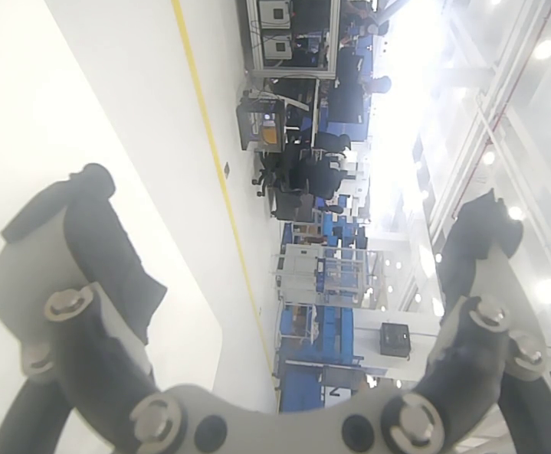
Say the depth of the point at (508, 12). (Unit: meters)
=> 4.982 m
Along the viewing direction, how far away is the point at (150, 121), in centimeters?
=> 172.1 cm
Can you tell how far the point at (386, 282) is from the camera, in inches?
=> 284.4 in
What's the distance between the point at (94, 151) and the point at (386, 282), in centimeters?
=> 739.9 cm
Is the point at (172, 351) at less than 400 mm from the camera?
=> no
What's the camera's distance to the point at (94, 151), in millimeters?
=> 387 mm
